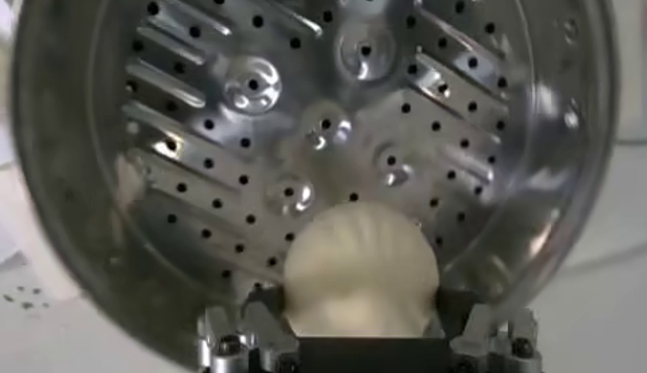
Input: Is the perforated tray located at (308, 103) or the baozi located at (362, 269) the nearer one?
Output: baozi
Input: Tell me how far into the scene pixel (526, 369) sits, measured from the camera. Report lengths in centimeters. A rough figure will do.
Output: 14
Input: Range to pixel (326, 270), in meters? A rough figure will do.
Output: 0.23
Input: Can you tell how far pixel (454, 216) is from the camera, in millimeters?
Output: 314
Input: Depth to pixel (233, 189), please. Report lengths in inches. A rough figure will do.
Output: 12
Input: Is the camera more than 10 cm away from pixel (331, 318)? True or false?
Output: True.
